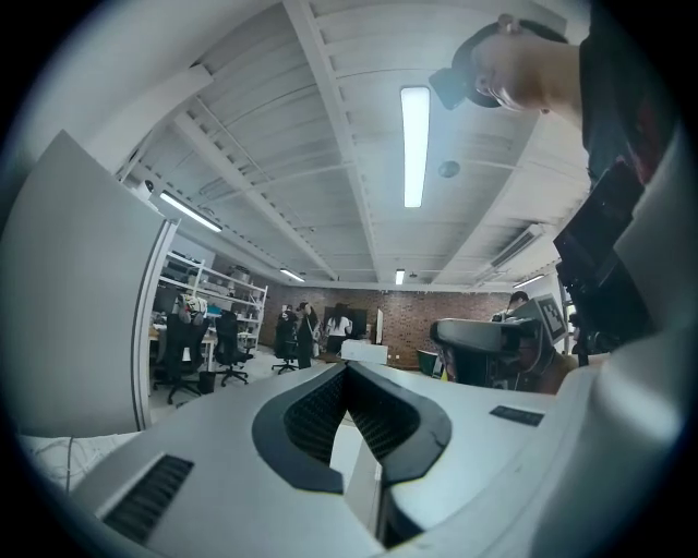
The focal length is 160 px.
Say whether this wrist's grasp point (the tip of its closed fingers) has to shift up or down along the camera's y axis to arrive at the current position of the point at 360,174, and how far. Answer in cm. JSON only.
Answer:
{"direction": "up", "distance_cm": 119.5}

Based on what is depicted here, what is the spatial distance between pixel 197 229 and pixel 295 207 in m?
2.37

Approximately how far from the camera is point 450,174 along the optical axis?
3.914 ft

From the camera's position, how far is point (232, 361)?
2.05 m

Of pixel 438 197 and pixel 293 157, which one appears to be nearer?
pixel 293 157

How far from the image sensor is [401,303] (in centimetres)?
501.4

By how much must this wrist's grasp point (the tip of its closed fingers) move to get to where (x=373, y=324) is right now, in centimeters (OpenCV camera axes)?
(75.6, 139.9, 492.4)

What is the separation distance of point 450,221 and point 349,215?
164.8 centimetres

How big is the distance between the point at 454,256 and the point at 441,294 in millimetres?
2084

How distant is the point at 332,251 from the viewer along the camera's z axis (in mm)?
3917

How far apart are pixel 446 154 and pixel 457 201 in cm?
78.8

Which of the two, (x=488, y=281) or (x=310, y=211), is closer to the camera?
(x=310, y=211)

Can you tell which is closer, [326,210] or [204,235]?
[326,210]

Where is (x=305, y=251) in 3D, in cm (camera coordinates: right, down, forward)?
(-98.0, -61.0, 365.5)

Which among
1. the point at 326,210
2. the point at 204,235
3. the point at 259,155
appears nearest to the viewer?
the point at 259,155

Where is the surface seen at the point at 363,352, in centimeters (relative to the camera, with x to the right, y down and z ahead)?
(19.7, 101.1, 211.6)

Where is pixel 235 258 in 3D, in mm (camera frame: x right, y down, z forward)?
(-2978, -502, 3808)

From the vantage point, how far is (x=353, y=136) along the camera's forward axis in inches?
51.75

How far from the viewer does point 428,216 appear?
232.3 centimetres

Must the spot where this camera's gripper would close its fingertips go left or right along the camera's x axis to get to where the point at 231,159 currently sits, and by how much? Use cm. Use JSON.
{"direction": "left", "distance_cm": 145.3}

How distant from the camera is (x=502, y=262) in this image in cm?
261.7

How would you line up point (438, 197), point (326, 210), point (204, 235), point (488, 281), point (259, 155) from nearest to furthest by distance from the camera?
1. point (259, 155)
2. point (438, 197)
3. point (326, 210)
4. point (204, 235)
5. point (488, 281)

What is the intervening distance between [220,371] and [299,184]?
3264mm

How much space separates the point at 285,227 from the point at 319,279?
311.4 centimetres

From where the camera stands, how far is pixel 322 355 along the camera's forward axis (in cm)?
235.9

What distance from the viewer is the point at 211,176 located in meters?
1.71

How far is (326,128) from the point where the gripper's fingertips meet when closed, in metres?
1.87
